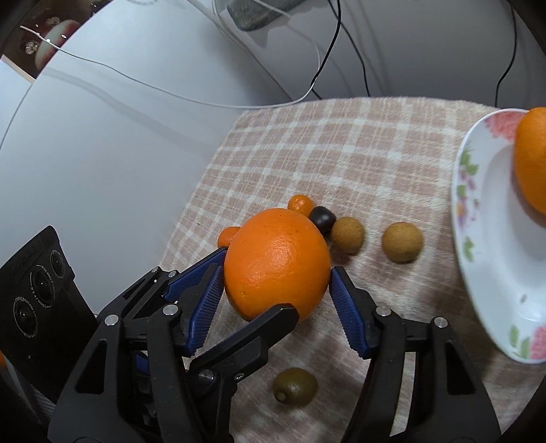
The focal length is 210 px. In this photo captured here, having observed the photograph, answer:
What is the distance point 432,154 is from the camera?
13.4 centimetres

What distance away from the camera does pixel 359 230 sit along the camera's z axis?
5.47 inches

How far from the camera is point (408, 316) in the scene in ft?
0.36

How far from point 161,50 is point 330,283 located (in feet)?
1.38

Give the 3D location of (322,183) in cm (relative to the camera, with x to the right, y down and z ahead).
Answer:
(4.7, -3.6, 19.4)

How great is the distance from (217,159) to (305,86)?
26.1 cm

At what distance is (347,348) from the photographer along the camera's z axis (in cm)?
12.4

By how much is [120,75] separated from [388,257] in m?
0.42

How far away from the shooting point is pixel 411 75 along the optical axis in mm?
235

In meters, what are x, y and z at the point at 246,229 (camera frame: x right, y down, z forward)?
(-0.015, 0.004, 0.118)

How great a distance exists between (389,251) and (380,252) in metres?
0.02

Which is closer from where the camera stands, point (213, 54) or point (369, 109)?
point (369, 109)

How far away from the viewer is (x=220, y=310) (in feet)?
0.68

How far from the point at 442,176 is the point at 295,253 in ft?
0.44

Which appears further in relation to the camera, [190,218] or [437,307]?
[190,218]

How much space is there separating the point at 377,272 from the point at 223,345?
0.375 ft

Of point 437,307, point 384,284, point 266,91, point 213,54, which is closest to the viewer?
point 437,307

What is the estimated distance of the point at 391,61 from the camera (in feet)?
0.77

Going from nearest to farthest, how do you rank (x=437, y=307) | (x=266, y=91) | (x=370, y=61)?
(x=437, y=307) < (x=370, y=61) < (x=266, y=91)

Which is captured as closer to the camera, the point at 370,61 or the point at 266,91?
the point at 370,61

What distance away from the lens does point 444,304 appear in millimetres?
95

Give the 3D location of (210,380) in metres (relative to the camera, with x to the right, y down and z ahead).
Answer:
(-0.024, 0.061, 0.062)

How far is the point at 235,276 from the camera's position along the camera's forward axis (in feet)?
0.34
